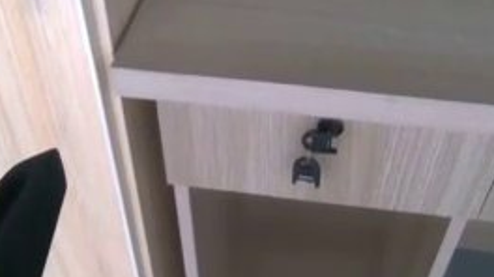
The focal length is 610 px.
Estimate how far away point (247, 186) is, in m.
0.544
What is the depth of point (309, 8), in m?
0.508
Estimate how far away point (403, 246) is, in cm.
80.2
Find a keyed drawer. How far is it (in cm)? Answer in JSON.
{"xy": [420, 171], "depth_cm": 50.9}
